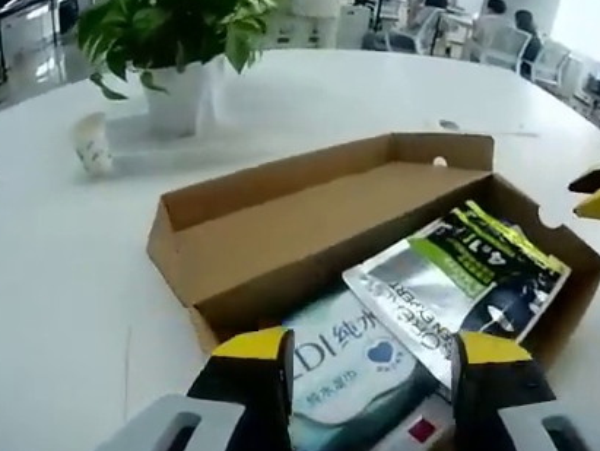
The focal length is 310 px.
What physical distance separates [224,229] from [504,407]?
256mm

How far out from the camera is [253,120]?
0.52 meters

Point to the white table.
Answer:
[31,288]

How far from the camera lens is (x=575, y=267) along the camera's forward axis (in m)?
0.19

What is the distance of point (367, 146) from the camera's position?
0.37 m

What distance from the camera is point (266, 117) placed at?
0.53 metres

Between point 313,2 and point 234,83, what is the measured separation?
83.43 inches

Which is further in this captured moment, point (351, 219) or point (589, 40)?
point (589, 40)

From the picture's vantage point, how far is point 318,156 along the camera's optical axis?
0.35 meters

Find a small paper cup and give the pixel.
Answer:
(94, 143)

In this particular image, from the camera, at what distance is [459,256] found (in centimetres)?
21.9

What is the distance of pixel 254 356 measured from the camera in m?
0.09

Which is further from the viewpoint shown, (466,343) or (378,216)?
(378,216)

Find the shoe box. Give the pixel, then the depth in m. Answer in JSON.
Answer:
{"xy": [323, 260], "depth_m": 0.205}

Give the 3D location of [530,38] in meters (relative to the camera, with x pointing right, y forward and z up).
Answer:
(2.287, 2.099, 1.949)

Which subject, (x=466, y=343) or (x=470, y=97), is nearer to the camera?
(x=466, y=343)

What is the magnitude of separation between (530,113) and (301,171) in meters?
0.71

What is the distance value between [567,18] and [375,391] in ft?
21.10

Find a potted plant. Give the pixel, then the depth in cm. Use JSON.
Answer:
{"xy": [183, 27], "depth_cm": 34.1}

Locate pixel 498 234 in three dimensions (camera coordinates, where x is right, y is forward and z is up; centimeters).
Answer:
(17.5, 23.5, -1.0)

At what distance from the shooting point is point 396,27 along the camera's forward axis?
8.238 ft
